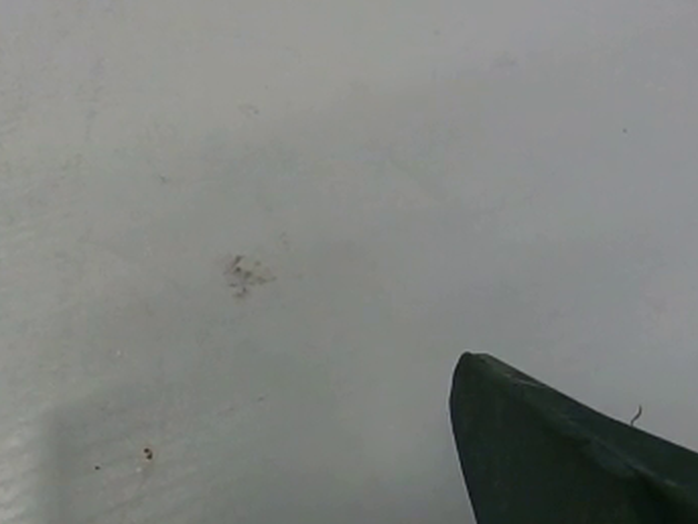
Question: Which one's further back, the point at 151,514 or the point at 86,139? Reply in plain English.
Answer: That would be the point at 86,139.

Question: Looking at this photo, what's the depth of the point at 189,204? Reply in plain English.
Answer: Roughly 20.8 centimeters from the viewpoint.

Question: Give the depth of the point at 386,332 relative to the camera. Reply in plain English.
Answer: Estimated at 20.5 centimeters.

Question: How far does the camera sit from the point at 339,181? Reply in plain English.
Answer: Depth: 21.7 centimeters.

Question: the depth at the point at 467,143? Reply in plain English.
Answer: Looks like 22.8 centimeters.

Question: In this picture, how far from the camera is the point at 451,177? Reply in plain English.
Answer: Looks like 22.3 centimeters.

